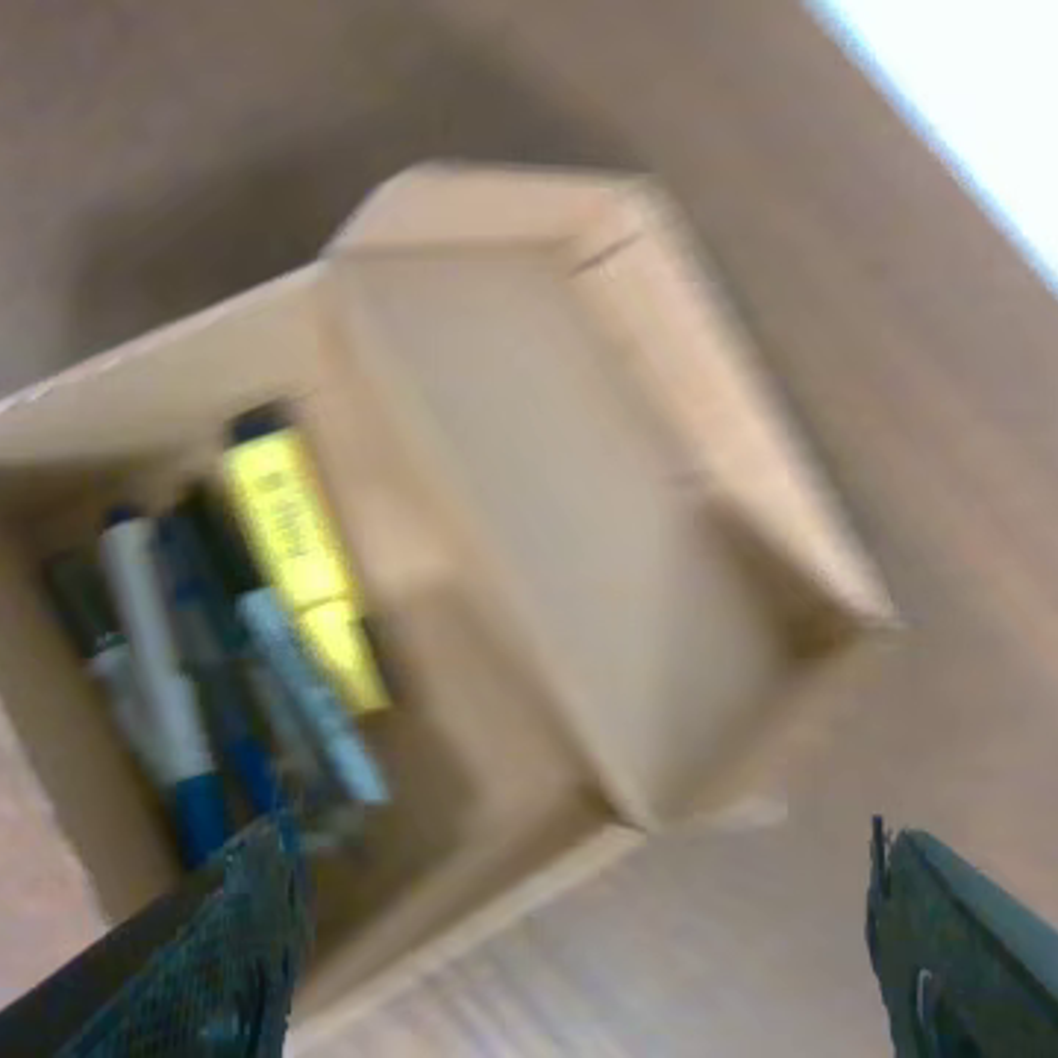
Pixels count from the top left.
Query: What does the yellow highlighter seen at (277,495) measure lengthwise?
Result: ~12.1 centimetres
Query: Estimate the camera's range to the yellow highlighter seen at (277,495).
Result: ~35.6 centimetres
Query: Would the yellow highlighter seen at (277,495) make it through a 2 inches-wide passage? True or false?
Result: True
